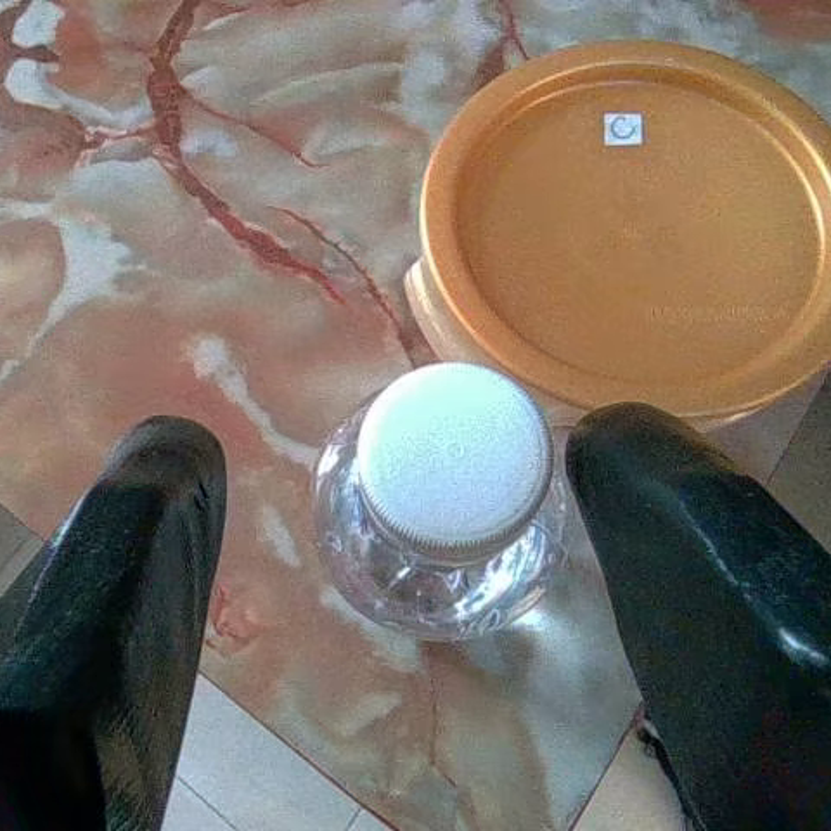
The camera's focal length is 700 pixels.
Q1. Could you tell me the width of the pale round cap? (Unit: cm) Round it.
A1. approximately 3 centimeters

